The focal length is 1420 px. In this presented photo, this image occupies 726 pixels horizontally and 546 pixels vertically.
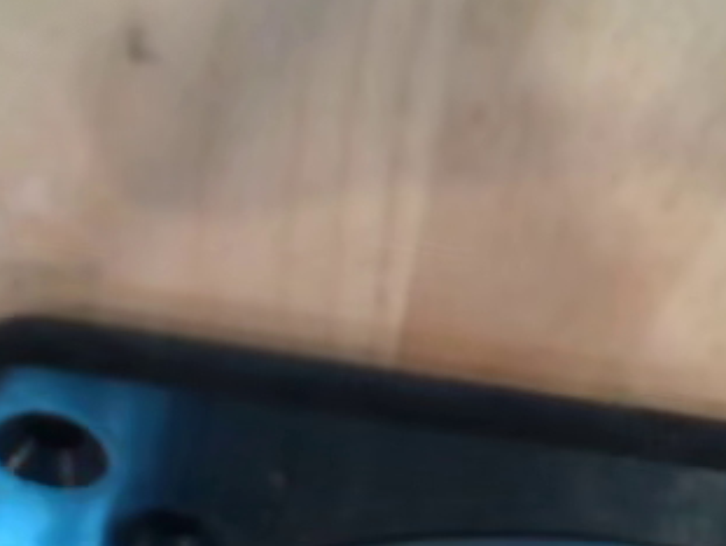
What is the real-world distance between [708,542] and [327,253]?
0.152 ft

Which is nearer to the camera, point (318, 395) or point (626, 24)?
point (626, 24)

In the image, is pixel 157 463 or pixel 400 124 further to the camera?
pixel 157 463

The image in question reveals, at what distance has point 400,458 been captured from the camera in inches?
5.15

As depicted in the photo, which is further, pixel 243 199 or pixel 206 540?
pixel 206 540

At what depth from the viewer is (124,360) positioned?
0.128 meters

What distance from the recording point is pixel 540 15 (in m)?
0.105

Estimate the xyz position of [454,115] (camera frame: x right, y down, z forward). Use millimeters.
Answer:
(7, -12, 111)

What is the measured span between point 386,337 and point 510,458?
0.63 inches

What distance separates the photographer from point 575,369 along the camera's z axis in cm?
12.9

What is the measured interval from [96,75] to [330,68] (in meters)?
0.018

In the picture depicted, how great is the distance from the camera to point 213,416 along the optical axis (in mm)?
129

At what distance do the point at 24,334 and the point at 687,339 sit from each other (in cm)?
6.0

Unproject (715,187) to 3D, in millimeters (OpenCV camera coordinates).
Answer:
(28, -7, 114)

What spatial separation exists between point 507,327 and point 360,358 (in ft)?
0.046

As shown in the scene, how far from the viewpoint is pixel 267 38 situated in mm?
108

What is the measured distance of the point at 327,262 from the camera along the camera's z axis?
12.3 centimetres

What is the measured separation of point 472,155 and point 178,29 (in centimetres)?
2.5

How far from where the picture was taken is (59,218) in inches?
4.80

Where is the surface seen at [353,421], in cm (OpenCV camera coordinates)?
(-0.1, 1.3, 12.8)

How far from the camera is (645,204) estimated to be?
115 millimetres
